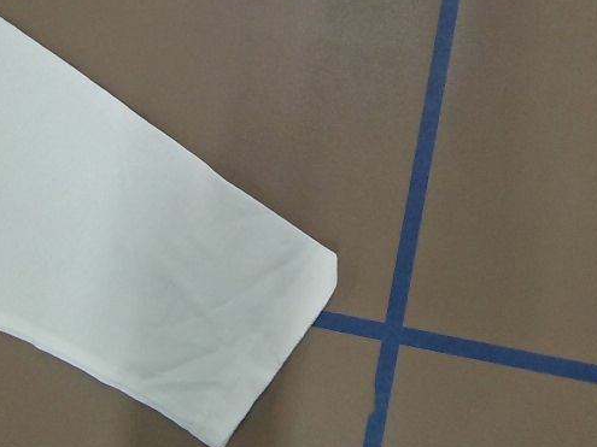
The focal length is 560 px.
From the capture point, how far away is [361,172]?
32.2 cm

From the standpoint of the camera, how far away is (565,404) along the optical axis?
313mm

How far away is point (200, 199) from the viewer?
0.32 meters

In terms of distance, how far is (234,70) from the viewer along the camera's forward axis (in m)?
0.33

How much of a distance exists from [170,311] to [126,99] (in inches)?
5.06

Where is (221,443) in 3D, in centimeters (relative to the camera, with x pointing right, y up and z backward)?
(-4.3, -12.3, -31.6)

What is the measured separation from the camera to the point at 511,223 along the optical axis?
317mm

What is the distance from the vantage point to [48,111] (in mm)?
329

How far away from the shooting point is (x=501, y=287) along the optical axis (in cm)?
31.7

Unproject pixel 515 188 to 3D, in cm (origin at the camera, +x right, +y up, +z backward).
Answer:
(12.3, 2.0, -31.8)

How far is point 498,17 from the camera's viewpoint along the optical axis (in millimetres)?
322

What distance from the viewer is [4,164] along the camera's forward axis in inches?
12.95

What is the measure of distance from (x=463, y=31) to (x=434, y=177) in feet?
0.29

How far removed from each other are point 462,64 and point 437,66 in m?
0.01

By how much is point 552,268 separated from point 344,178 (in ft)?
0.41

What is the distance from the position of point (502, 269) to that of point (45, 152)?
274 millimetres

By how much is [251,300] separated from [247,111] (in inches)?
4.34

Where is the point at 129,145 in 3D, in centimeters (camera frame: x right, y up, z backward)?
(-10.0, 4.6, -32.7)
